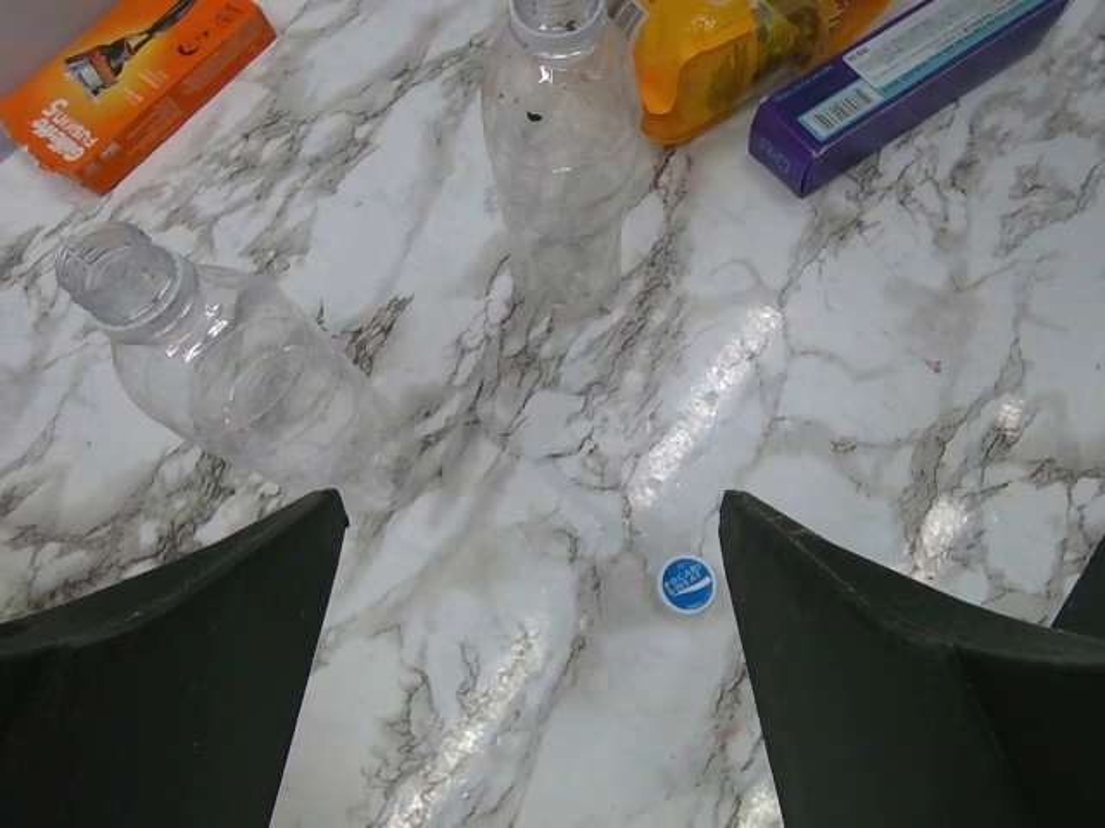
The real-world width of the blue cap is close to 27 millimeters.
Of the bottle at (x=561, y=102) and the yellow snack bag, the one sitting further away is the yellow snack bag.
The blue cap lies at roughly 326 millimeters from the camera.
